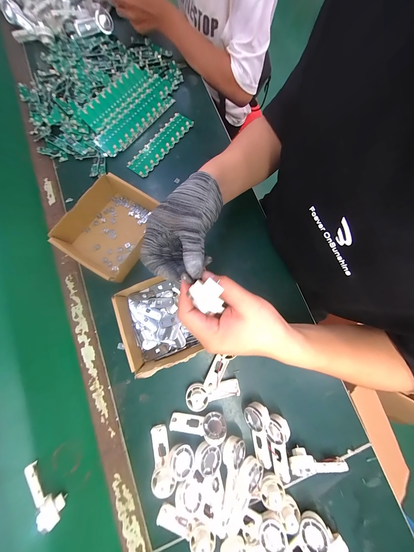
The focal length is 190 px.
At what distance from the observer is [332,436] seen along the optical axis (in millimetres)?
348

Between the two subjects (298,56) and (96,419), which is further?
(298,56)

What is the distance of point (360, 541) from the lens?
323 mm

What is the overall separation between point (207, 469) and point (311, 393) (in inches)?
8.63

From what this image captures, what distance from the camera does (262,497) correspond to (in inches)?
12.68

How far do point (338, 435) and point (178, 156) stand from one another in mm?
640

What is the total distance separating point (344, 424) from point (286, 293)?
0.25m

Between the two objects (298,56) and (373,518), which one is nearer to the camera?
(373,518)

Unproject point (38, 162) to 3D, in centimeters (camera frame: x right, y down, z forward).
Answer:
(-36.1, -24.7, 41.0)

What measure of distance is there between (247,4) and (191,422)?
0.80 meters

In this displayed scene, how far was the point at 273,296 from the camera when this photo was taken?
388mm

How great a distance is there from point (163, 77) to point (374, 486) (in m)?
0.93

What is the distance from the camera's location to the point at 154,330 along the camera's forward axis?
36.3 centimetres

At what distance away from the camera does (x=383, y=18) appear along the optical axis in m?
0.18

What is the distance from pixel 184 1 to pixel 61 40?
332 millimetres

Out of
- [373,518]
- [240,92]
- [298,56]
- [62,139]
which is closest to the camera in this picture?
[373,518]

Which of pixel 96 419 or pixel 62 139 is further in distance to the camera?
pixel 62 139

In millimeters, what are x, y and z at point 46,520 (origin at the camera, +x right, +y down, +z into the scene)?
(-238, 360, 305)

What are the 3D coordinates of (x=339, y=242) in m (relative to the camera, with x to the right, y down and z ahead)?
(0.166, -0.044, 0.238)

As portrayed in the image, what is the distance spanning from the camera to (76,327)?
1.209 ft

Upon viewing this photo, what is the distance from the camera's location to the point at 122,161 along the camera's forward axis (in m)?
0.42

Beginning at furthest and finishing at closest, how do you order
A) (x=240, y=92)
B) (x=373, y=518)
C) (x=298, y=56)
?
(x=298, y=56)
(x=240, y=92)
(x=373, y=518)

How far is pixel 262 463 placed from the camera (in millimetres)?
328
